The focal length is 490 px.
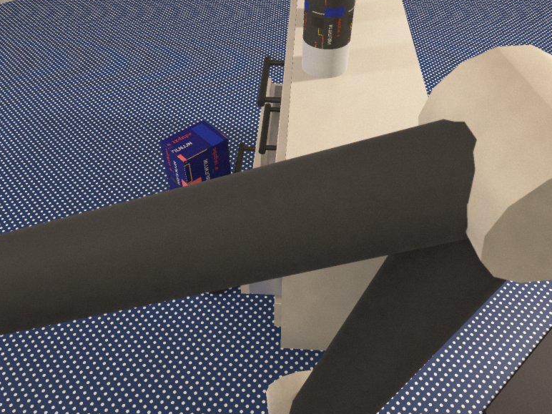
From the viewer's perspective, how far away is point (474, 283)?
0.317 meters

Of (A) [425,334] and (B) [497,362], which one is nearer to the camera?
(A) [425,334]

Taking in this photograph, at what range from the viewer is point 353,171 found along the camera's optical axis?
28.2 centimetres

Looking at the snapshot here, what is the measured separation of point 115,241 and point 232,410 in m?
0.468

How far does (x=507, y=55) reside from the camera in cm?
28.7

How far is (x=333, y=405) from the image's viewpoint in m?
0.462

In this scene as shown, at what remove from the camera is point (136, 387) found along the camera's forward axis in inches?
28.14

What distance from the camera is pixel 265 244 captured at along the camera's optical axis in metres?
0.291

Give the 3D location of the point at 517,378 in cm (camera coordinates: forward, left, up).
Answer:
(71.4, -35.2, -25.1)

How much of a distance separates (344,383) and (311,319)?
0.256 m

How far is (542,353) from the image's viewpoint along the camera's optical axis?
29.20 inches

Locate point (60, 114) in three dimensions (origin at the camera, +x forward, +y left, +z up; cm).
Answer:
(118.4, 52.5, 22.5)

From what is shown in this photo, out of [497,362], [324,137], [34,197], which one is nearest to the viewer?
[324,137]

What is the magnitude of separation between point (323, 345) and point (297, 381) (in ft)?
0.587

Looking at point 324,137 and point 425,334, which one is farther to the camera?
point 324,137

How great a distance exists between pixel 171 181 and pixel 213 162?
3.86 inches

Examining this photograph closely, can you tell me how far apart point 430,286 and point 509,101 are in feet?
0.428

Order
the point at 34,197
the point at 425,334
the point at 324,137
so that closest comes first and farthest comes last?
1. the point at 425,334
2. the point at 324,137
3. the point at 34,197

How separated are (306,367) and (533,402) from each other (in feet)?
1.059

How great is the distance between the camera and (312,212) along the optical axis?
283mm

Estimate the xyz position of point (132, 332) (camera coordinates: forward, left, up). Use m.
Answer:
(0.777, 0.229, -0.201)

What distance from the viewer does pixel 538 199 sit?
0.777ft
